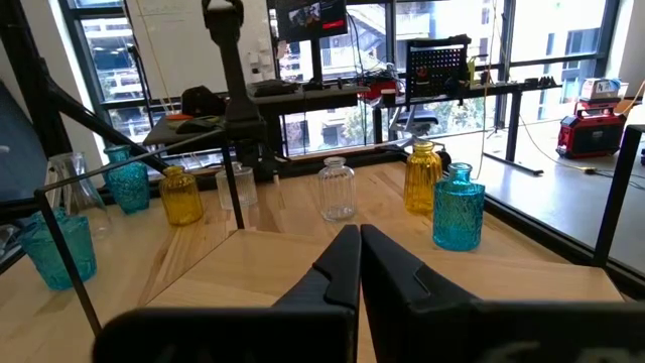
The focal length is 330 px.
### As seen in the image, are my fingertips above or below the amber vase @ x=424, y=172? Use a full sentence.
The fingertips appear below the amber vase @ x=424, y=172 in the image.

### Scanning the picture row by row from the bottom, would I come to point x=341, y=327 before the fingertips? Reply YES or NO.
YES.

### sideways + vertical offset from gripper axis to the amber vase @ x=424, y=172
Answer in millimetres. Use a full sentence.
Aligning the claw with the amber vase @ x=424, y=172 in the gripper's own frame takes 144 millimetres to the right and 117 millimetres down.

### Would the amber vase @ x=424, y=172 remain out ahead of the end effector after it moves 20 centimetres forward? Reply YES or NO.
YES

